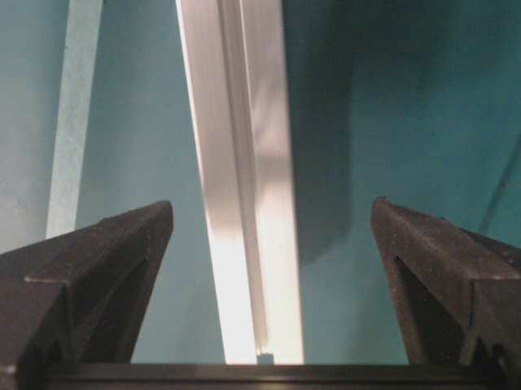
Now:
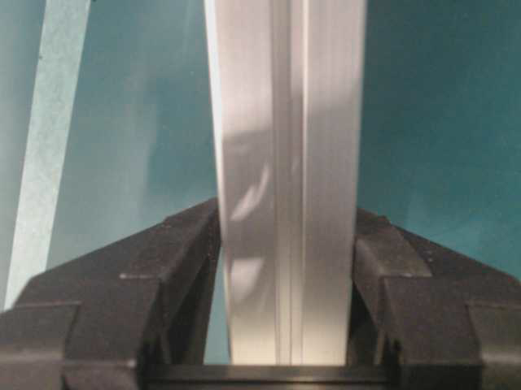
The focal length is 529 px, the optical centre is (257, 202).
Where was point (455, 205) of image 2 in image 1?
[398, 151]
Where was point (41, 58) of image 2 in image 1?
[66, 48]
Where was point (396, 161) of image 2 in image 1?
[347, 117]
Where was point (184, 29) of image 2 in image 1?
[173, 21]
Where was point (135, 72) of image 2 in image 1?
[138, 56]
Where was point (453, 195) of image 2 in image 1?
[396, 143]
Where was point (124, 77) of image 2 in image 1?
[130, 60]
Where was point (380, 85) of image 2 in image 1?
[328, 57]
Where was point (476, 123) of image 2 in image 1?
[408, 83]
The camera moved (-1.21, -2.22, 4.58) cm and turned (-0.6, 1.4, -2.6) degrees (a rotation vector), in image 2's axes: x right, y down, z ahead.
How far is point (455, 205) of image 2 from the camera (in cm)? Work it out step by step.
Same point in image 1: (398, 151)
Lens distortion: small
With the camera's turn undone = (398, 151) rotated by (0.6, -1.4, 2.6) degrees = (387, 152)
Disparity in x = 387 - 455 = -68 px
Pixels from centre = 387 - 257 = 130 px
Depth = (focal length * move right - pixels from centre * move ahead) / disparity = (529 * (-1.21) - 130 * 4.58) / (-68) = (-640.09 - 595.4) / (-68) = -1235.49 / (-68) = 18.2 cm
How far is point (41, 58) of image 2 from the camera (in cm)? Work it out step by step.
Same point in image 1: (66, 48)
Lens distortion: small
With the camera's turn undone = (66, 48) rotated by (0.6, -1.4, 2.6) degrees = (58, 32)
Disparity in y = 32 - 58 = -26 px
Pixels from centre = 32 - 202 = -170 px
Depth = (focal length * move down - pixels from centre * move ahead) / disparity = (529 * (-2.22) - (-170) * 4.58) / (-26) = (-1174.38 - (-778.6)) / (-26) = -395.78 / (-26) = 15.2 cm
